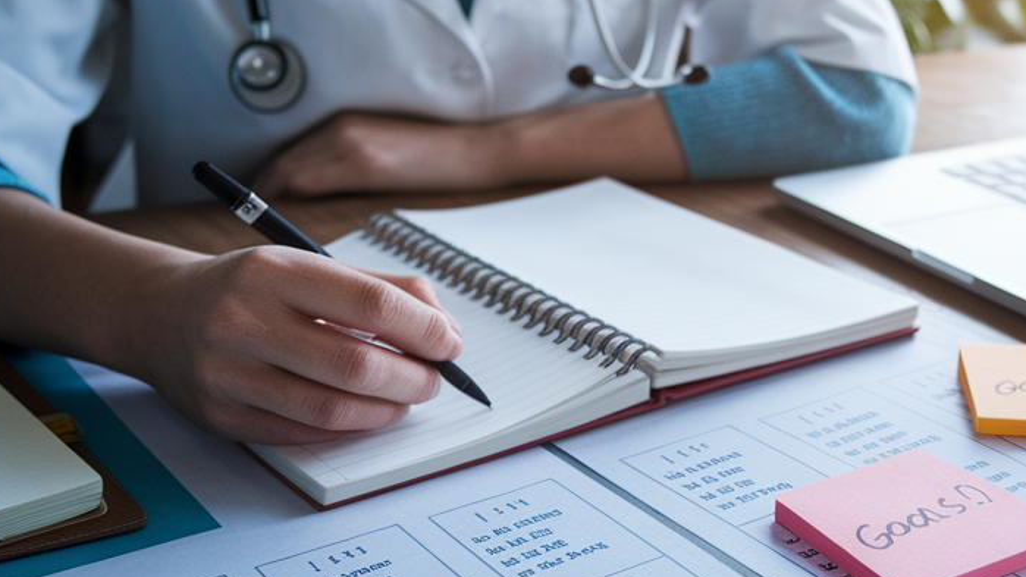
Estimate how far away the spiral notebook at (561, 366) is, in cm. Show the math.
Edge pixels: (255, 453), (845, 273)
True size ≈ 36.9 cm
Size in pixels = √((845 − 255)² + (453 − 273)²) = 617 px
Focal length ≈ 1260 px
Distance = focal length × true size ÷ size in pixels = 1260 × 36.9 ÷ 617 = 75.4 cm
